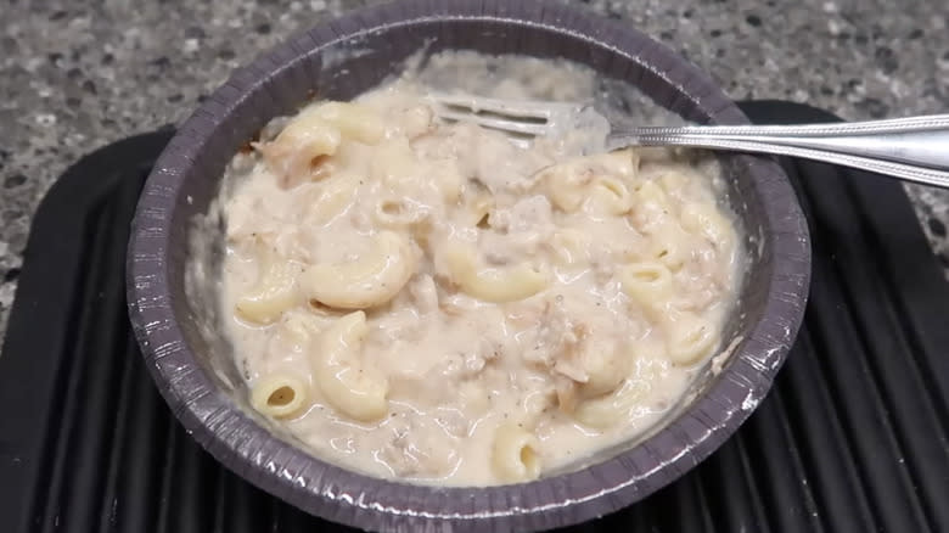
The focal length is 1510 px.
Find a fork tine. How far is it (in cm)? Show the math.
Pixel: (497, 106)
Opposite edges: (432, 97), (552, 112)
Size in pixels = √((552 - 432)² + (112 - 97)²) = 121 px
Real size ≈ 3.2 cm
Distance from the camera = focal length · real size / size in pixels = 1510 · 3.2 / 121 = 39.9 cm
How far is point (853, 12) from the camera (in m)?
0.472
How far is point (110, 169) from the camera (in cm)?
41.2
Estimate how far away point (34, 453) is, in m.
0.356
